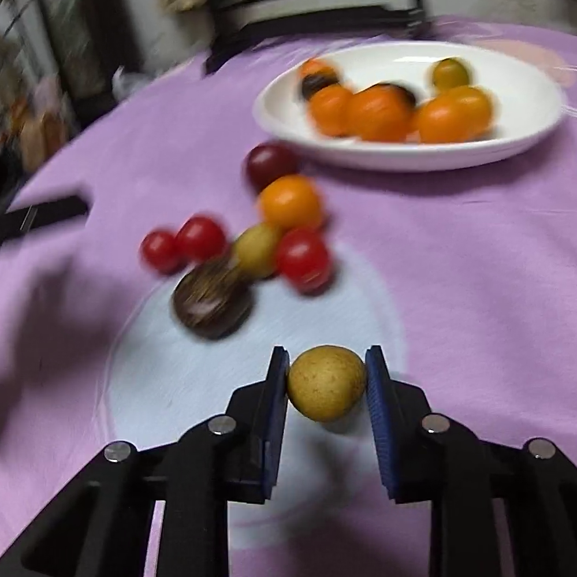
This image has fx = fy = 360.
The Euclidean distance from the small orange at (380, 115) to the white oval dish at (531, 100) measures 6.1 inches.
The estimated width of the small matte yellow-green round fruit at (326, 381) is 0.9 inches.
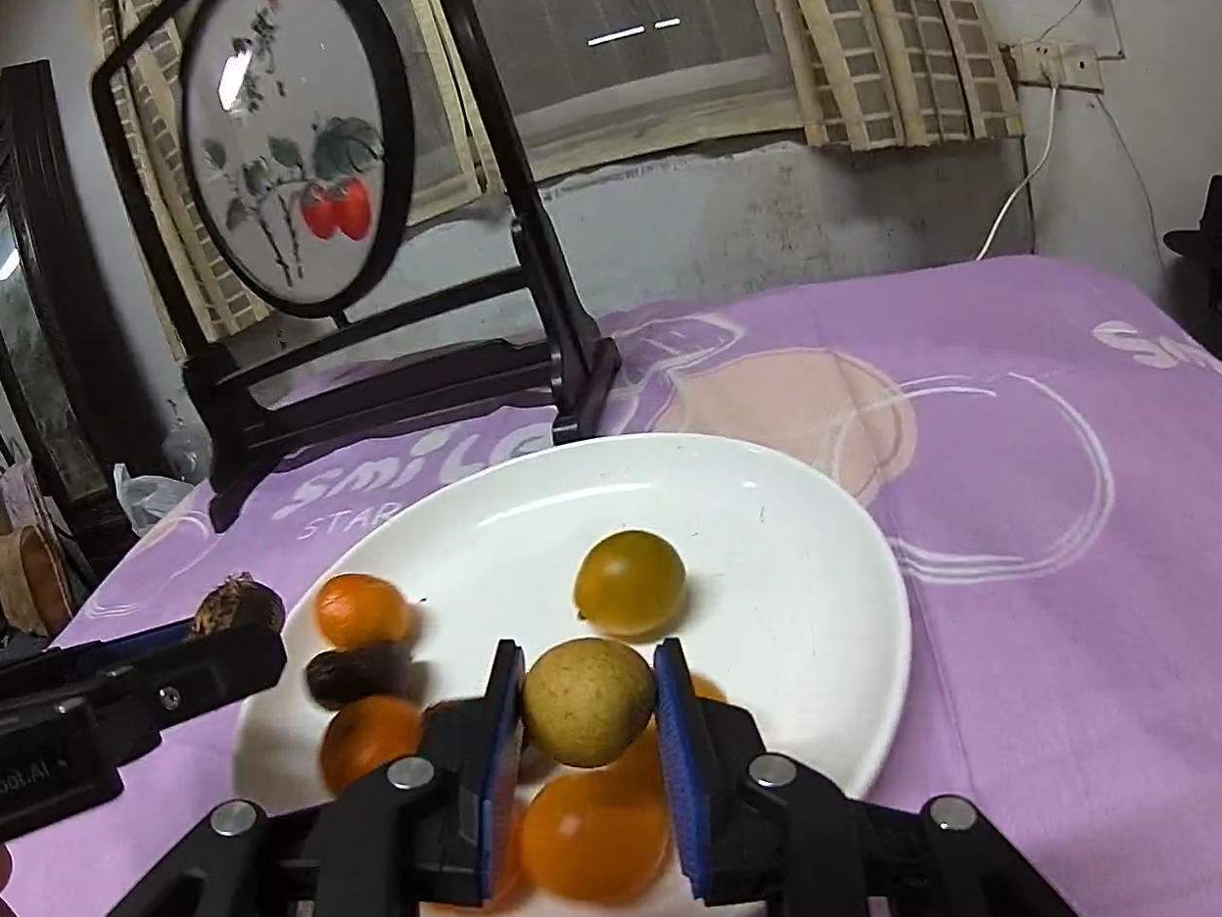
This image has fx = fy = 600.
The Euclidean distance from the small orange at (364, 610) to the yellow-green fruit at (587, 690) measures 6.5 inches.
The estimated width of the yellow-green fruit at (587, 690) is 0.9 inches.
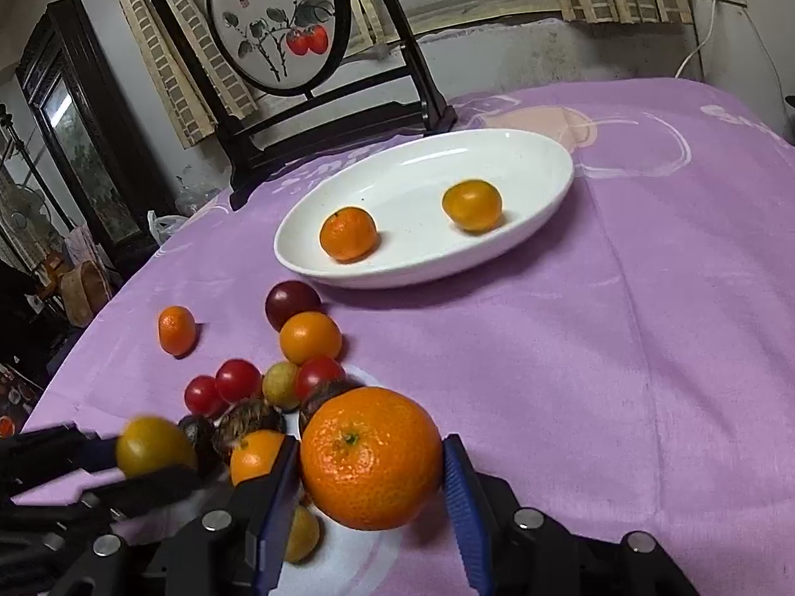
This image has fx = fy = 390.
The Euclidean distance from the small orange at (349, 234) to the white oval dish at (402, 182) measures 5.4 inches.
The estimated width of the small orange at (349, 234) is 1.7 inches.
